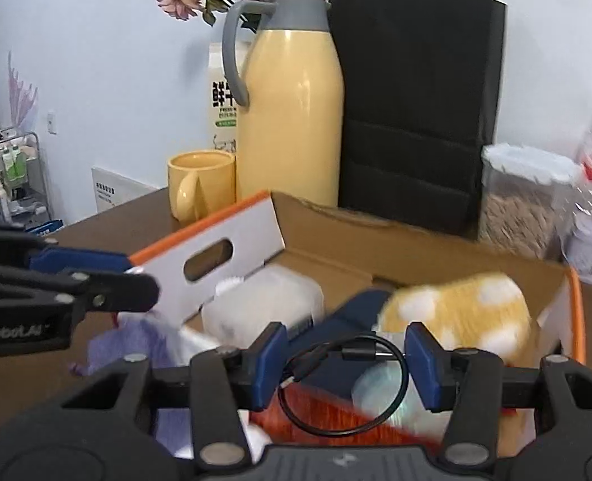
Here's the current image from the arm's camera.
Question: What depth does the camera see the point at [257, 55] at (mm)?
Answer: approx. 462 millimetres

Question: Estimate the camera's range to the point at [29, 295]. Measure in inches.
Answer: approx. 4 inches

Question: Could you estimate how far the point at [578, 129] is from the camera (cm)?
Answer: approx. 48 centimetres

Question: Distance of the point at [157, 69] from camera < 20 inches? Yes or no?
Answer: no

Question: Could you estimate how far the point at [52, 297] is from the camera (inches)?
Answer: approx. 5 inches

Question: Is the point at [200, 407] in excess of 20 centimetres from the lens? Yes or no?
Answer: no

